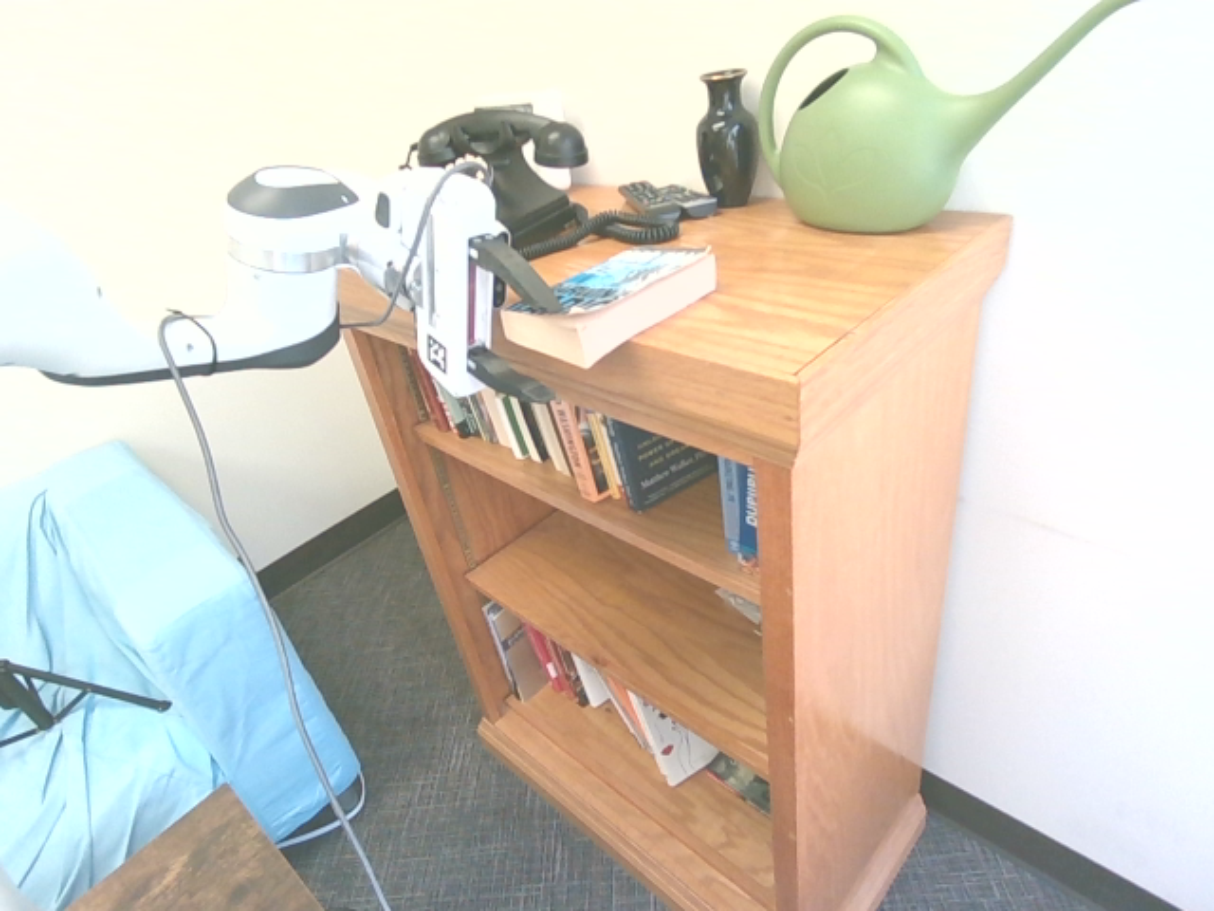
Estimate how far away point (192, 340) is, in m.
0.632
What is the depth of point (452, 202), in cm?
59.0
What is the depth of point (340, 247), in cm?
68.3
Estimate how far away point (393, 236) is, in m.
0.648
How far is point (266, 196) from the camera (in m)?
0.627
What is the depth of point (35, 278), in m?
0.484
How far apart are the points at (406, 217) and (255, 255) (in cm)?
13.6
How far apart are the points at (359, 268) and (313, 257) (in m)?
0.047
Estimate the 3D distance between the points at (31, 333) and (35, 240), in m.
0.060
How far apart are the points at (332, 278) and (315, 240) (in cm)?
4.6
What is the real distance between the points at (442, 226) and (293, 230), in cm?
13.4
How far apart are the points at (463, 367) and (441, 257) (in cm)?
10.1
